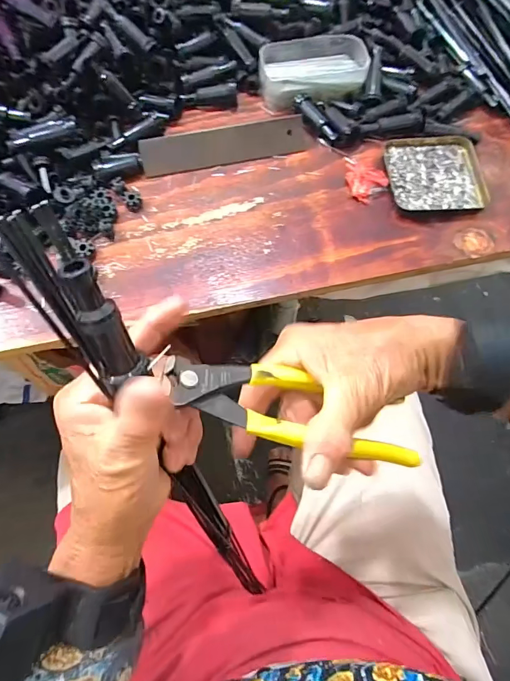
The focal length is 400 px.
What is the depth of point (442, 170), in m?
0.415
